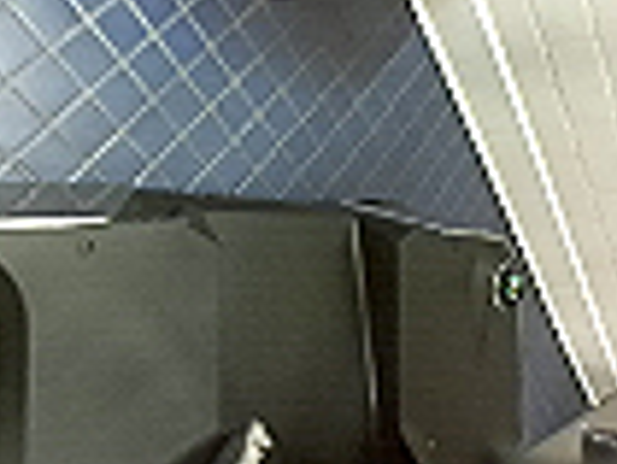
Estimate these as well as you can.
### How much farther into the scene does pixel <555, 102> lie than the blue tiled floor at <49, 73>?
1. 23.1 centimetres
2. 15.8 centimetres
1.

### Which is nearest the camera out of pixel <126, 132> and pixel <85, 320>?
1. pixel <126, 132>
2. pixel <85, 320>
2.

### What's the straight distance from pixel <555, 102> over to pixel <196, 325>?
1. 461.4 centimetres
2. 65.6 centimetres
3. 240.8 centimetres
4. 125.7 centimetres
2.

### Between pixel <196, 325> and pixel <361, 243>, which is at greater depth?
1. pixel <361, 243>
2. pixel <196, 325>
1.

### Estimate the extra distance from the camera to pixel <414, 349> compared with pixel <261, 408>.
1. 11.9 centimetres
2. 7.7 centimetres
2.

